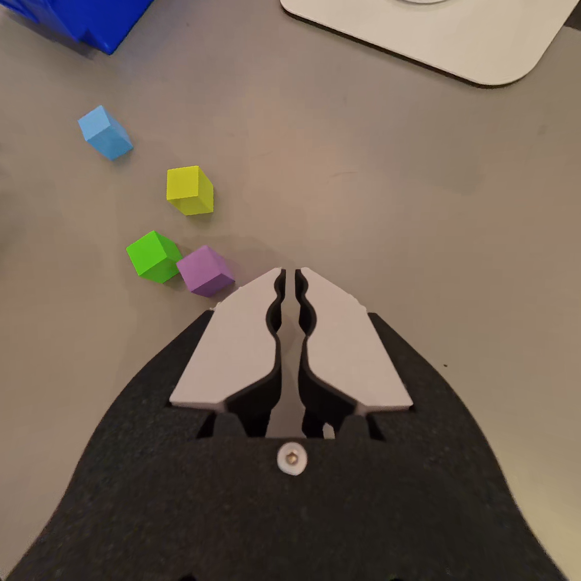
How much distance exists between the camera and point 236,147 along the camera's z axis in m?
0.21

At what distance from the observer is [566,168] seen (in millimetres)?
166

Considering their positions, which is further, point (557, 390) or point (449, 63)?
point (449, 63)

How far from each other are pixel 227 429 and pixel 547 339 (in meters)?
0.20

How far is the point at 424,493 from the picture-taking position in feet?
0.15

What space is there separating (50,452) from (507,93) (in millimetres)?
440

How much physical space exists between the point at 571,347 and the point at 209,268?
23.4 centimetres

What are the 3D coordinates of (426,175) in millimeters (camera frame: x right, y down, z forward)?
(101, -85, 181)

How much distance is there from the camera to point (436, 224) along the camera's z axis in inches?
6.85

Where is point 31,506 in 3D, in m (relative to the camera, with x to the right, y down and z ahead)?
(-0.194, 0.162, 0.183)

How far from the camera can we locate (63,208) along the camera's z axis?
22.6cm

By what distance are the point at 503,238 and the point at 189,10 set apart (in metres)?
0.35

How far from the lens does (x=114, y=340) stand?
0.20 m

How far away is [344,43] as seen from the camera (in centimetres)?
21.0

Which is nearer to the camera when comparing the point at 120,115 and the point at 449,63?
the point at 449,63

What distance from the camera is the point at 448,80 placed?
190mm

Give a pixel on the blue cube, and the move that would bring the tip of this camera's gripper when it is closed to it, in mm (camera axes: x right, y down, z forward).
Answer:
(105, 132), offset (-155, -122, 61)

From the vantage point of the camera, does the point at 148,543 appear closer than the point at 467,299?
Yes
